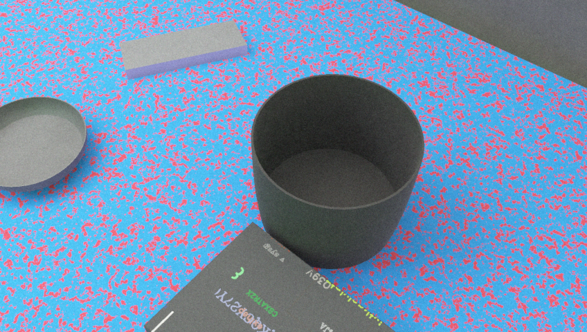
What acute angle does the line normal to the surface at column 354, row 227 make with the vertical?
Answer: 89°.
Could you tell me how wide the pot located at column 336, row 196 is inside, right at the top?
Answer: 14.5 centimeters.
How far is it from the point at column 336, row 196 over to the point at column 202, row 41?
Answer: 27.3 centimeters.
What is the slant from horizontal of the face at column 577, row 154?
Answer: 0°.
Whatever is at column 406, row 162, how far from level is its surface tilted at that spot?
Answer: 88°.
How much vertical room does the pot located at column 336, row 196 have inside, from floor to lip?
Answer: 10.6 centimeters.
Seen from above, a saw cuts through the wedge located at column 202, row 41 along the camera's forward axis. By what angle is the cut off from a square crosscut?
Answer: 18°.
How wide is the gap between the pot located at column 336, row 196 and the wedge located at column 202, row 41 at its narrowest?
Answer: 16.6 centimeters.
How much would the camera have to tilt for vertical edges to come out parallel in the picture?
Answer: 54°.
